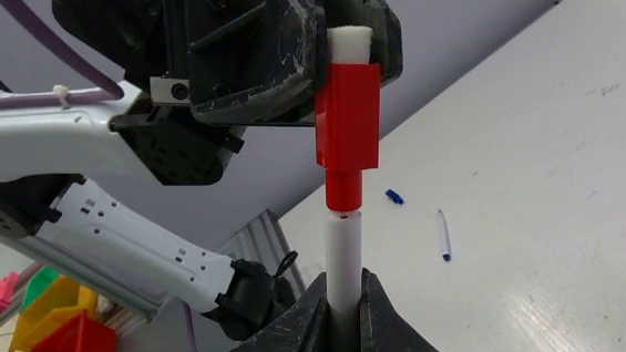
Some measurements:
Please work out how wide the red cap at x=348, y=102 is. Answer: 15 mm.
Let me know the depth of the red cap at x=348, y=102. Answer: 96 mm.
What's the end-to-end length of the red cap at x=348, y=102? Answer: 34 mm.
